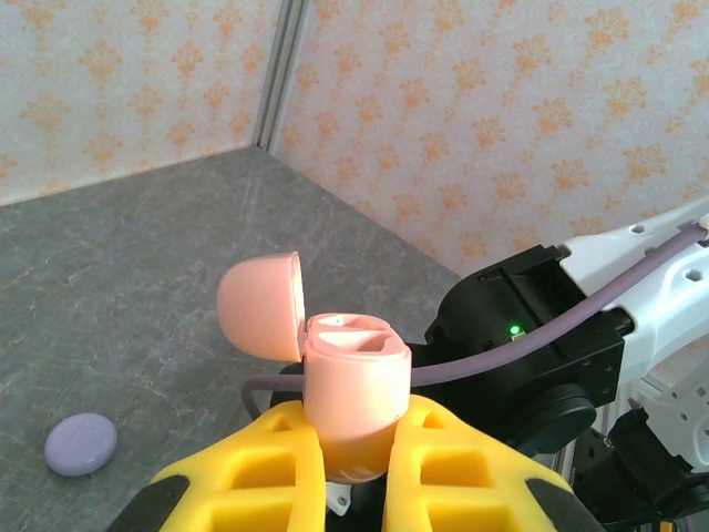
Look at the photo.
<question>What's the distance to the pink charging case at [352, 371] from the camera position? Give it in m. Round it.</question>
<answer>0.08 m</answer>
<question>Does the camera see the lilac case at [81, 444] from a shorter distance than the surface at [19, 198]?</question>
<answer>yes</answer>
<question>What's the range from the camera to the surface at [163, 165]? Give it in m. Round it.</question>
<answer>0.75 m</answer>
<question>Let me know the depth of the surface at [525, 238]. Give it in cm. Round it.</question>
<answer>73 cm</answer>
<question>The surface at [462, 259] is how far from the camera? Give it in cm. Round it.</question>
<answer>80 cm</answer>
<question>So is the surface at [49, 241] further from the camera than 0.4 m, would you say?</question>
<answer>yes</answer>
